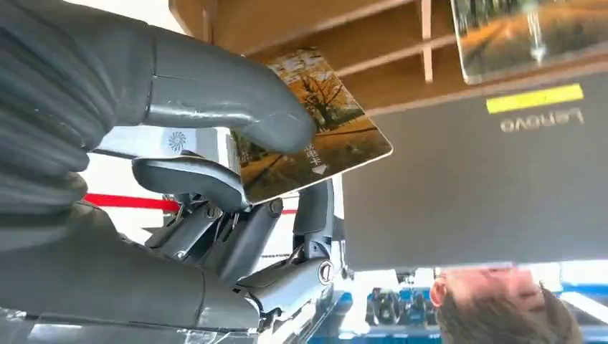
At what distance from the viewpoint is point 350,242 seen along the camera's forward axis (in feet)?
0.92

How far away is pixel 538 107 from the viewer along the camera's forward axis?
274 mm

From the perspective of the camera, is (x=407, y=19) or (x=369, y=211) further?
(x=369, y=211)

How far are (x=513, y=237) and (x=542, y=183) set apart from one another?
51 millimetres

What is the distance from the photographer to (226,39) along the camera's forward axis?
0.466 ft

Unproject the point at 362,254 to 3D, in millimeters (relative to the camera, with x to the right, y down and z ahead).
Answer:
(51, 71, 274)

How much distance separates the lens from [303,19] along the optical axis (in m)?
0.13

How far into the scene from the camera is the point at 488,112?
286 mm

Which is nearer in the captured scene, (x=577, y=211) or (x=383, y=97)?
(x=383, y=97)

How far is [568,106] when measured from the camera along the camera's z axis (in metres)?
0.27

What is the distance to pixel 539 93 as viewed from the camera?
0.913 ft

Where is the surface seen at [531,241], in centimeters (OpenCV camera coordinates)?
(17.4, 5.2, 23.6)

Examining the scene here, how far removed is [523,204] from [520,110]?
0.293 ft

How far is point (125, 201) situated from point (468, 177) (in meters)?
1.15

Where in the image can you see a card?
(340, 147)

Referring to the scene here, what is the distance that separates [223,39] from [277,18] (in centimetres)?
2.8

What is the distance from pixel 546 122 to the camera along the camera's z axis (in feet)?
0.87
